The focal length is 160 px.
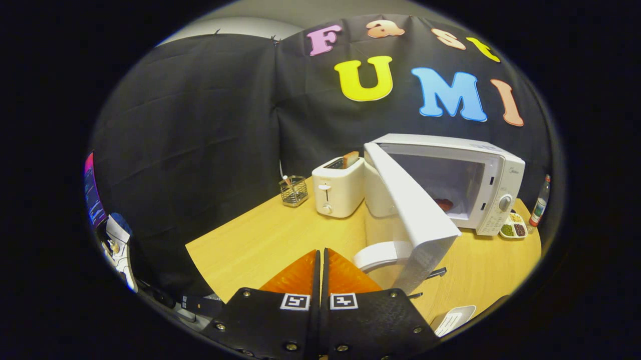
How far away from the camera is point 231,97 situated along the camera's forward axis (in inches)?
26.29

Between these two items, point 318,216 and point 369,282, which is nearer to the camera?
point 369,282

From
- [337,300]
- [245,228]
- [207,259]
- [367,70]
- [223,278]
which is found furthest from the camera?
[367,70]

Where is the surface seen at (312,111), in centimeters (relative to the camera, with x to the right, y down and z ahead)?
(-7.7, -49.2, 84.6)

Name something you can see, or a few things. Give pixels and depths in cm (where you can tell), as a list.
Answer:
- divided snack dish (514, 227)
- wooden table (260, 240): 44.9 cm
- white microwave (493, 170)
- bottle (541, 202)
- wire basket (294, 190)
- white toaster (338, 192): 46.6 cm

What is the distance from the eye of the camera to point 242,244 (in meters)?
0.434

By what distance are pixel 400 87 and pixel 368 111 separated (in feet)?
0.738

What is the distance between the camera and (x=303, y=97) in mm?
825

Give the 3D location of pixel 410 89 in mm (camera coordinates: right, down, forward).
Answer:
(395, -516, 554)

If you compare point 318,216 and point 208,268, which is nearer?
point 208,268

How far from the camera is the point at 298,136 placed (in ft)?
3.105

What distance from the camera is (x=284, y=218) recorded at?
0.555m

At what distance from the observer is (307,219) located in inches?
20.87

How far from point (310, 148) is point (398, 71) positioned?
707mm

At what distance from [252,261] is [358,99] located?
2.900 feet

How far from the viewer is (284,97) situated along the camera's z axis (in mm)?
863

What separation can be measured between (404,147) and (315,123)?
669 millimetres

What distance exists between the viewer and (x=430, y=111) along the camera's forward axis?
1.831 feet
